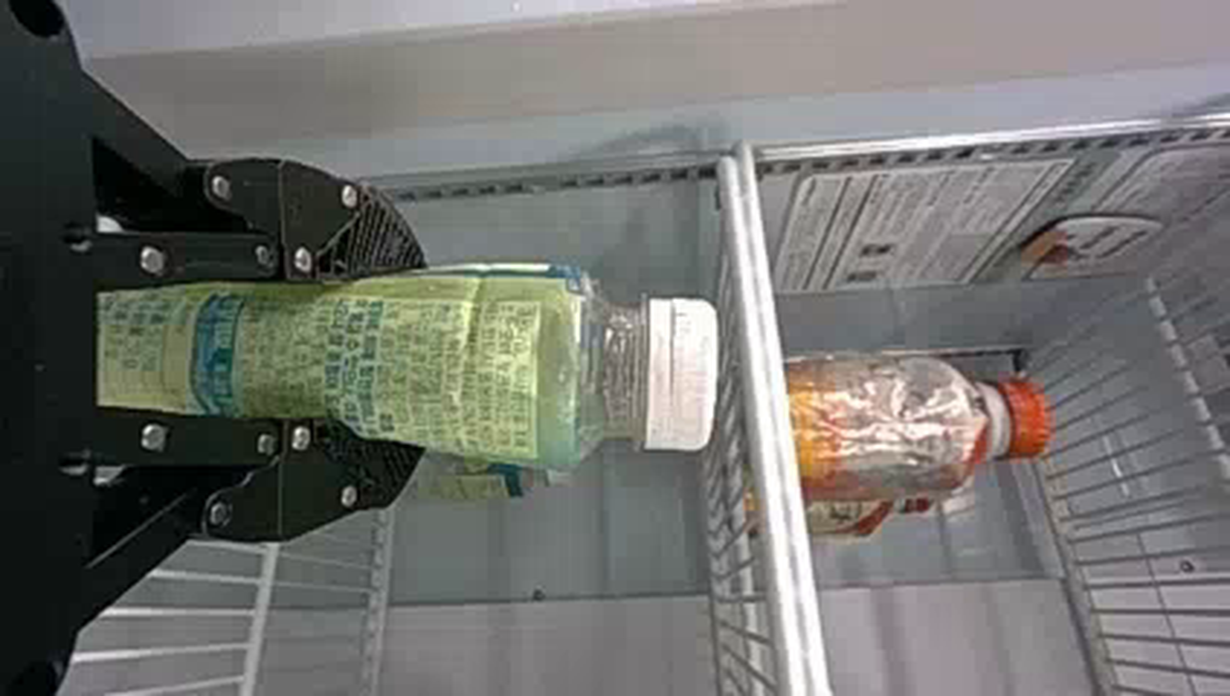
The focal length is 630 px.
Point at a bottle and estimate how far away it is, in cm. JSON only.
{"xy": [897, 424], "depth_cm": 26.8}
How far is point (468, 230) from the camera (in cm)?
35.7
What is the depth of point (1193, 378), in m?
0.378
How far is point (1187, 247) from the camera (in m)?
0.379
